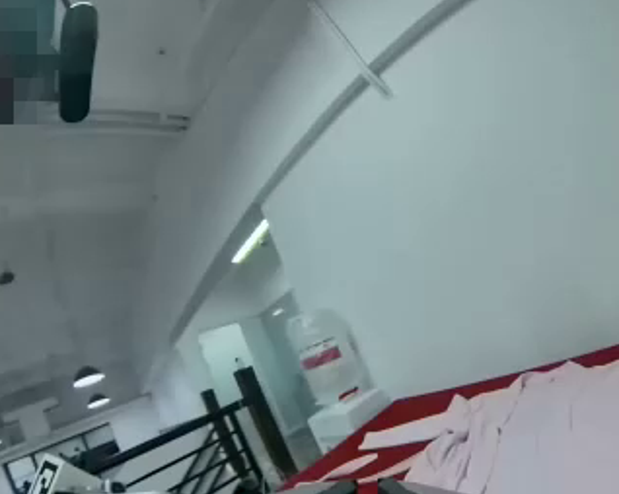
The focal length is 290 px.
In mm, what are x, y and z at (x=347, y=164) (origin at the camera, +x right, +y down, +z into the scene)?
(170, -391, 1416)

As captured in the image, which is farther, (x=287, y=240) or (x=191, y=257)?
(x=191, y=257)

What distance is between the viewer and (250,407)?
2299mm

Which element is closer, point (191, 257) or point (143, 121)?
point (143, 121)

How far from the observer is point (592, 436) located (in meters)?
0.292

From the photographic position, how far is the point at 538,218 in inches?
31.93

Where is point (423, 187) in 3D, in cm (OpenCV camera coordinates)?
(43.4, -24.7, 113.1)

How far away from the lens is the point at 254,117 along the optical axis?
6.219ft

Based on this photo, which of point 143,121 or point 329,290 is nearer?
point 329,290

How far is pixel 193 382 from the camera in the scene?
3978 millimetres

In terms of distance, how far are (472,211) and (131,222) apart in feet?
12.841

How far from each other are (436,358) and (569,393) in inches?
23.88

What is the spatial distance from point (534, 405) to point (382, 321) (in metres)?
0.785

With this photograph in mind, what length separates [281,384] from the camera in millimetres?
3772

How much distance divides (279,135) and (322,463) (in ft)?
5.342

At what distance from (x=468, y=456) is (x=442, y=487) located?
101 mm

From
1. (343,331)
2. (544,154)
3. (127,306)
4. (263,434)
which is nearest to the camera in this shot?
(544,154)

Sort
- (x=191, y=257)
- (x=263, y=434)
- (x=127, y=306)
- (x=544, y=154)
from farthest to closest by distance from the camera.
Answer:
1. (x=127, y=306)
2. (x=191, y=257)
3. (x=263, y=434)
4. (x=544, y=154)

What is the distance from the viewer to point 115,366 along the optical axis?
203.73 inches

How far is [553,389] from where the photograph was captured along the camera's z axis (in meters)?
0.542

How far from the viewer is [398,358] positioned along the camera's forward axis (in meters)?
1.202

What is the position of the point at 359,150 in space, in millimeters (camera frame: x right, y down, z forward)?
(215, -443, 1366)

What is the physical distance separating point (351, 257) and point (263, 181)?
0.765 metres
